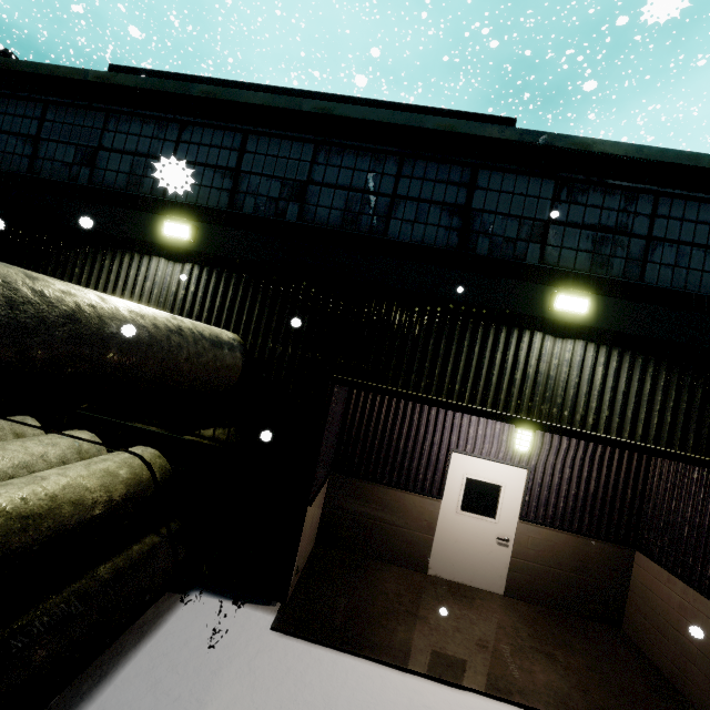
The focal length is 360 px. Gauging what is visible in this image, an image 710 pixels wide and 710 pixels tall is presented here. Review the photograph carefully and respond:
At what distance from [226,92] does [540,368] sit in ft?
21.8

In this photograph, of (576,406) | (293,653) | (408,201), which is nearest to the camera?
(293,653)

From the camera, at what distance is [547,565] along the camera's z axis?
6.85 meters

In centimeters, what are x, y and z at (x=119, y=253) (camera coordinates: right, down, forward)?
(-397, -171, 598)

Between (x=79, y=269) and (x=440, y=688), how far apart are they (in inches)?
325

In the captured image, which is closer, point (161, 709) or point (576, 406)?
point (161, 709)

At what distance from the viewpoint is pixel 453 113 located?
8688 millimetres

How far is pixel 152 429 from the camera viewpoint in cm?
573

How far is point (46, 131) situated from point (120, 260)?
3.02 meters

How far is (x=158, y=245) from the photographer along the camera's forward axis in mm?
5926

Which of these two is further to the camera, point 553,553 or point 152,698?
point 553,553

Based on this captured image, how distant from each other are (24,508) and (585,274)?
286 inches

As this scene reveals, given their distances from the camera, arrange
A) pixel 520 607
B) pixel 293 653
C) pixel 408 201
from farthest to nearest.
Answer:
pixel 520 607
pixel 408 201
pixel 293 653

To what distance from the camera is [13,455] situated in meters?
4.31

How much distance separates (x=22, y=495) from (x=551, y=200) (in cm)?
758

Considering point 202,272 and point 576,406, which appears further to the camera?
point 202,272

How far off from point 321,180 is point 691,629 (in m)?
7.06

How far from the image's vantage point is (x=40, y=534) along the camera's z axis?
336cm

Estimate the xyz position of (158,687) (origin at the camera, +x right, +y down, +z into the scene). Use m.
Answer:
(-2.07, 3.49, 3.72)

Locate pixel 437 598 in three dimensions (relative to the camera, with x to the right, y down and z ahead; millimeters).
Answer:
(1472, 4338, 6324)

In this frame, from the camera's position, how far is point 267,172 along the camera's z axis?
19.6ft

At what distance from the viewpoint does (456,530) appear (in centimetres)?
708

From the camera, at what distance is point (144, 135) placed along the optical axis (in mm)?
6254
